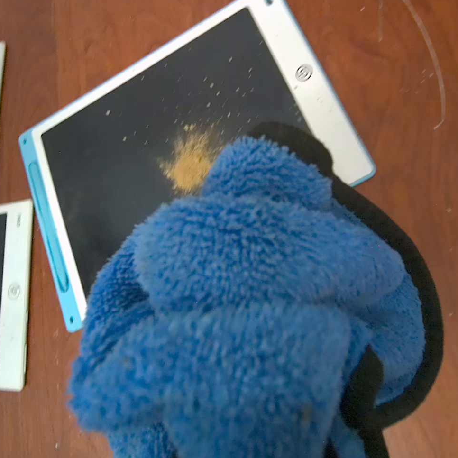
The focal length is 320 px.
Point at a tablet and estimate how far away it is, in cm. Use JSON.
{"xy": [127, 150], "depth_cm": 28.7}
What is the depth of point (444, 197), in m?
0.236
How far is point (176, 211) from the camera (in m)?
0.064
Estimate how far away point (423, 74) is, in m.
0.253
